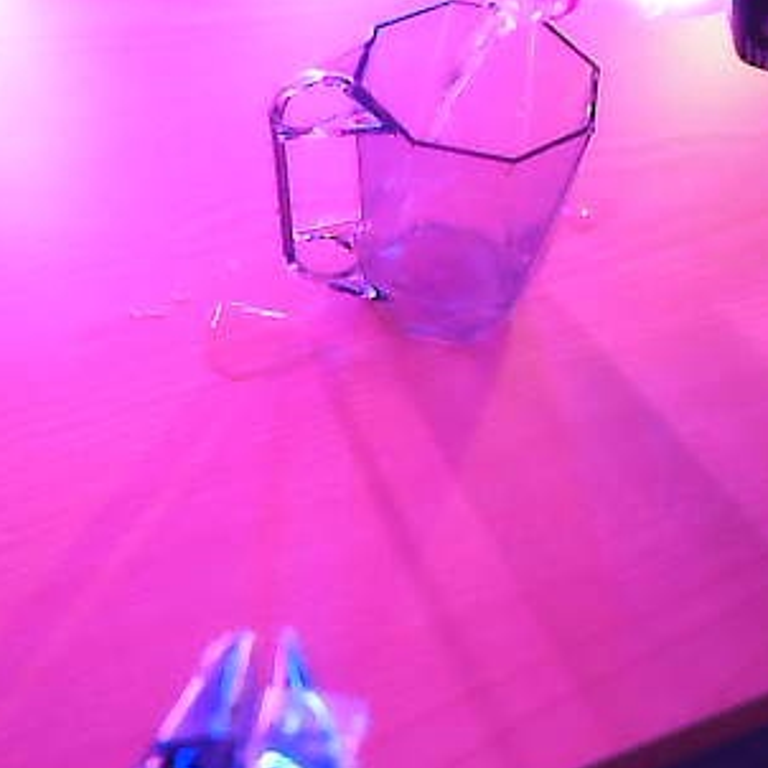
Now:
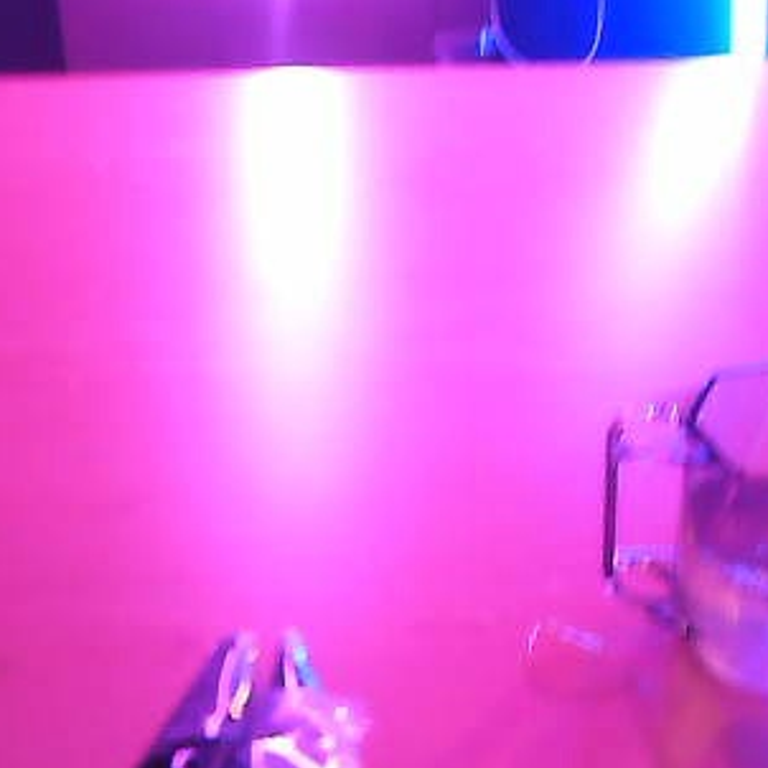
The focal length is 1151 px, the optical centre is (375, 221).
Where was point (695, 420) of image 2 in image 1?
[362, 80]
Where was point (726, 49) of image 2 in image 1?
out of view
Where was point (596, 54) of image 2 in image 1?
out of view
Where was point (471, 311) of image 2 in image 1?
out of view
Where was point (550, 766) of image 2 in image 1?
[243, 449]
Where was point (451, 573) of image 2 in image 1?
[124, 268]
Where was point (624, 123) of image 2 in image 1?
out of view
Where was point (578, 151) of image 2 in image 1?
out of view
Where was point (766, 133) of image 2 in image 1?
out of view
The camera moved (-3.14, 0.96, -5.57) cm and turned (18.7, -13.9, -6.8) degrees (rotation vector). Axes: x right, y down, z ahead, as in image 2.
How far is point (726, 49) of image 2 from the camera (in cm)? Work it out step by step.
Match in image 1: out of view, so can't triangulate
Depth by eye ≈ 138.0 cm
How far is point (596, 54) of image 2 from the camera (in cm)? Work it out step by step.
Match in image 1: out of view, so can't triangulate
Depth by eye ≈ 145.3 cm
